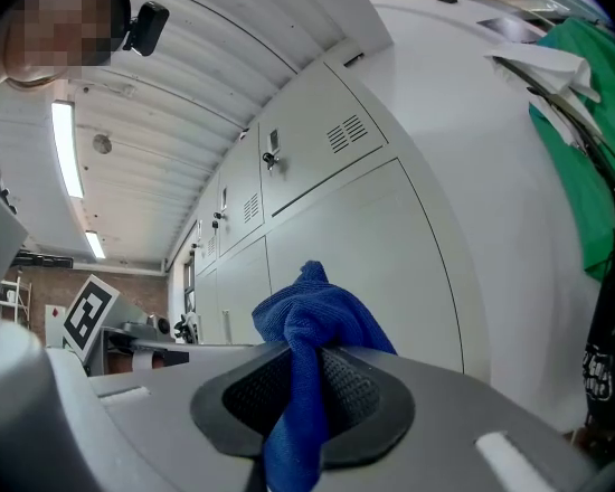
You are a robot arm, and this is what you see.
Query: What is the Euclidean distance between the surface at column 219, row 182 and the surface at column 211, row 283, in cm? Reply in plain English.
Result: Close to 42.2 centimetres.
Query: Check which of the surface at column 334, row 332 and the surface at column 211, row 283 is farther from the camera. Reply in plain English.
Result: The surface at column 211, row 283 is deeper.
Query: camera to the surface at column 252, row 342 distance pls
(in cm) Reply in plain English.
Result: Roughly 34.8 centimetres from the viewpoint.
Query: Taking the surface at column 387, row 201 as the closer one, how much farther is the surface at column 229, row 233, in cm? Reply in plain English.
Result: I'd say 28.8 centimetres.
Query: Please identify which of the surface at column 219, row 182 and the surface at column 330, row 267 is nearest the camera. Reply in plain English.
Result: The nearer one is the surface at column 330, row 267.
